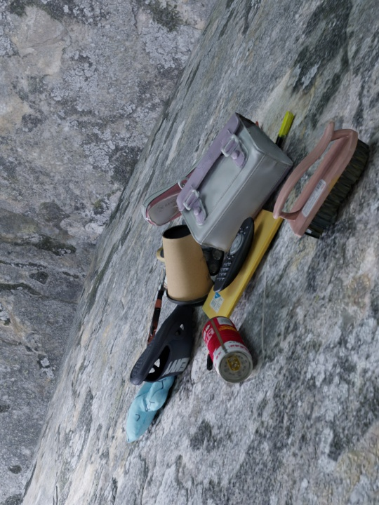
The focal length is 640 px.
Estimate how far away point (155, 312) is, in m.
1.31
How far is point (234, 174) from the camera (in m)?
1.06
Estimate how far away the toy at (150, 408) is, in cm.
126.4
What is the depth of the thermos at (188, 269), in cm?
116.5
